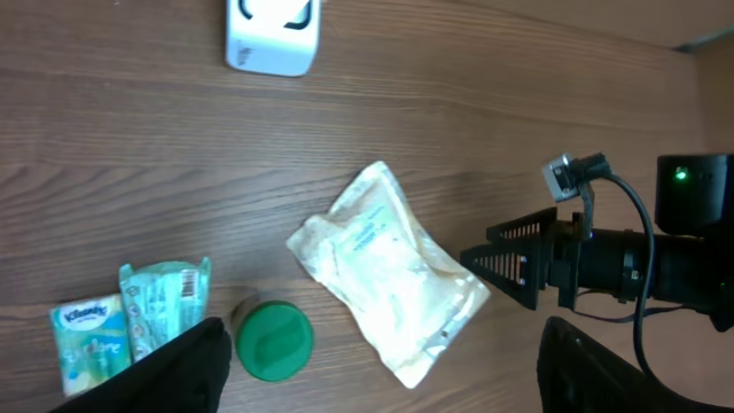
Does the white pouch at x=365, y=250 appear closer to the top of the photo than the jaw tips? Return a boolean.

True.

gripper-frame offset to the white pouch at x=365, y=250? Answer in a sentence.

Shift 0.4 cm to the left, 15.4 cm down and 28.2 cm forward.

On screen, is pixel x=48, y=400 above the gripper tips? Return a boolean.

False.

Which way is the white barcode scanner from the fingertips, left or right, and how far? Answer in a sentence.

Compared with the fingertips, the white barcode scanner sits off to the side by 9.4 cm to the left.

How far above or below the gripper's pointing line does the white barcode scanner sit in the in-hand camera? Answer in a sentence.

The end-effector-frame vertical offset from the gripper line to the white barcode scanner comes out to 7.1 cm up.

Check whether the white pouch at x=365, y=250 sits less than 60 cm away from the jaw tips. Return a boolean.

True

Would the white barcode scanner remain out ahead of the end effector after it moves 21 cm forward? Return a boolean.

True

